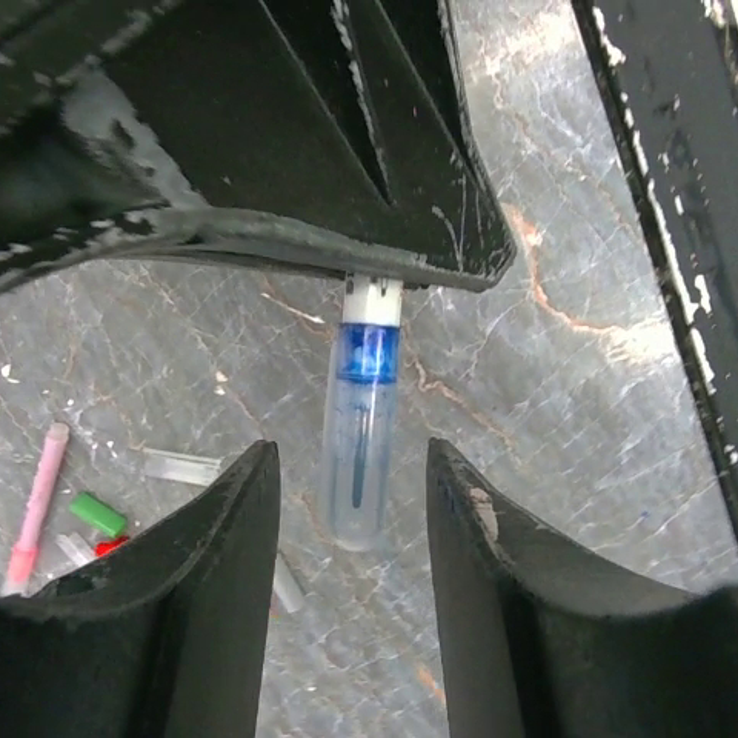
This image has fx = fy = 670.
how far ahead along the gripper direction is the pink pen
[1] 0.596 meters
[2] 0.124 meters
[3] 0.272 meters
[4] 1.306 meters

2

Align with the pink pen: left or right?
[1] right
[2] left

2

